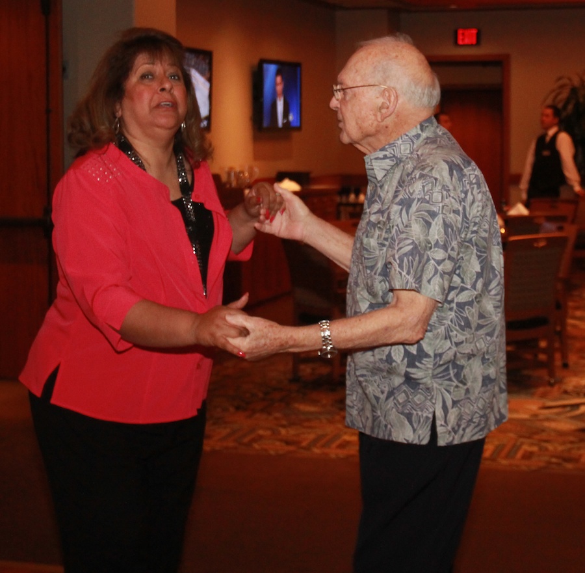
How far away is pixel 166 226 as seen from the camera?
7.86ft

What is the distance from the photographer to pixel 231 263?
8312 mm

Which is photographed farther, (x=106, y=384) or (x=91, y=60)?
(x=91, y=60)

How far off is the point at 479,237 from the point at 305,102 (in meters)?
10.9

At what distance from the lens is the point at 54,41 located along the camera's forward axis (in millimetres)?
5836

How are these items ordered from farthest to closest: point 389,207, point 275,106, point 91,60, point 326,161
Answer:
1. point 326,161
2. point 275,106
3. point 91,60
4. point 389,207

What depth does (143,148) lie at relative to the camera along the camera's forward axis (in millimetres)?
2490

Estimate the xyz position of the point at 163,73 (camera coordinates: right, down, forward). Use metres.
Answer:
(-0.35, -0.58, 2.52)

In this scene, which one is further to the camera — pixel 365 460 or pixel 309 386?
pixel 309 386

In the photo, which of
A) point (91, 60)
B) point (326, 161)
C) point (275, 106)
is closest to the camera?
point (91, 60)

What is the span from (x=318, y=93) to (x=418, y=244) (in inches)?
452

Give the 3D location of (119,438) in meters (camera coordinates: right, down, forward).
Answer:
(-0.45, 0.39, 2.39)

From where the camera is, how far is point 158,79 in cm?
250

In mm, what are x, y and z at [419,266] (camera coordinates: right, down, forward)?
(280, -44, 2037)

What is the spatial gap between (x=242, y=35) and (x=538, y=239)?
550 centimetres

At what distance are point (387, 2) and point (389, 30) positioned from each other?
2.65 feet

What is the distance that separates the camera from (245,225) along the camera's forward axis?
9.27 feet

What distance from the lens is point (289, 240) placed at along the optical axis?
639cm

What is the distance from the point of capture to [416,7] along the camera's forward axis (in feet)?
44.5

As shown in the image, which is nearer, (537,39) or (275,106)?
(275,106)

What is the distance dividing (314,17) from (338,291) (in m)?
7.47

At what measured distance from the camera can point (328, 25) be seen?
13438 millimetres

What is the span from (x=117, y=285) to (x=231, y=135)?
8.30m
